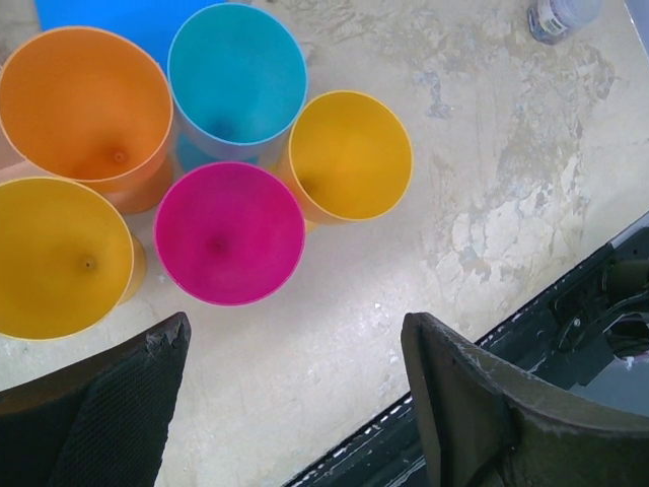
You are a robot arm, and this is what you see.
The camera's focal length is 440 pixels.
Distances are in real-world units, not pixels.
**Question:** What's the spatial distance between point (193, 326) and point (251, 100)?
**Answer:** 203 millimeters

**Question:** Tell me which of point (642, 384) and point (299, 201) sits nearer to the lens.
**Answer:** point (299, 201)

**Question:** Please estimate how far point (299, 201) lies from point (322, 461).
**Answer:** 282 millimeters

